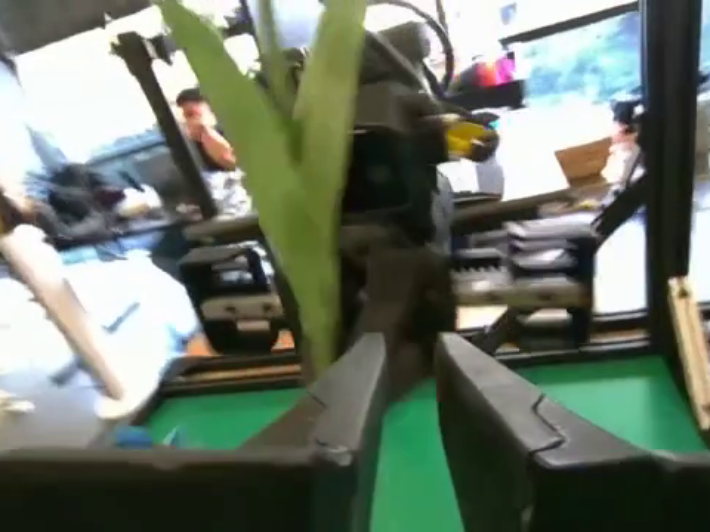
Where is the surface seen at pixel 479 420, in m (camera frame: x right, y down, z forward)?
(0.019, 0.024, 0.073)

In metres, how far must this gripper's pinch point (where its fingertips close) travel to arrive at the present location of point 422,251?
0.091

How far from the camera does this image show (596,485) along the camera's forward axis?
0.143 feet

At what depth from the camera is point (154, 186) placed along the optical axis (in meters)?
2.384

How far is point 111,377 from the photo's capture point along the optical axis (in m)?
0.747

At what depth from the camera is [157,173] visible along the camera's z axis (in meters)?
2.355

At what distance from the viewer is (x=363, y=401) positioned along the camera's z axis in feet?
0.233

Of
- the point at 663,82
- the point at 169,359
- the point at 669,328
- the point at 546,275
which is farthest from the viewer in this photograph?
the point at 169,359

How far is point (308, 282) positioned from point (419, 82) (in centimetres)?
11.4

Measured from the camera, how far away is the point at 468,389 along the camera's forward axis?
0.078 meters

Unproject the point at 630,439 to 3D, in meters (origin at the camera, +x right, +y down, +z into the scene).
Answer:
(0.289, 0.182, 0.488)

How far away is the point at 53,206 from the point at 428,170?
8.613ft

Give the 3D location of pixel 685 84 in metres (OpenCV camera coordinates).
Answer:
(0.290, -0.159, 0.408)

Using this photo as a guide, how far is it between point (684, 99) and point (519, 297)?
35.5 centimetres

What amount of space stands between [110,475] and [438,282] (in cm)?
16.5

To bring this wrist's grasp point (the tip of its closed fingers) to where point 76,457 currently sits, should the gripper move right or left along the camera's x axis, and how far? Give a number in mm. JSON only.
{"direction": "left", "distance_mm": 34}

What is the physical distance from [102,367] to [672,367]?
0.785 meters

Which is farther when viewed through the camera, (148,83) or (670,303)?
(148,83)

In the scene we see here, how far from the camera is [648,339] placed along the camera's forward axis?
22.77 inches

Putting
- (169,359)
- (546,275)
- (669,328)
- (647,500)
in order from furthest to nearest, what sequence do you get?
(169,359), (669,328), (546,275), (647,500)

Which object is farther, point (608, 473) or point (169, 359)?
point (169, 359)

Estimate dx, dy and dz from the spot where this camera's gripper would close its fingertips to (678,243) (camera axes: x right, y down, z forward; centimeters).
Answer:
(33.3, -4.5, 39.1)

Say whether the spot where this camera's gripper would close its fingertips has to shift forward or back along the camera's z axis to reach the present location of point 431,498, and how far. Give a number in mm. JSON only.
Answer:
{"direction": "forward", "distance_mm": 385}

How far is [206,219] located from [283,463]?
1099mm

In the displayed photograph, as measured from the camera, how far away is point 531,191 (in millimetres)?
888

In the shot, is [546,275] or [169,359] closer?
[546,275]

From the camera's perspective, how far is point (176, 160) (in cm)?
103.3
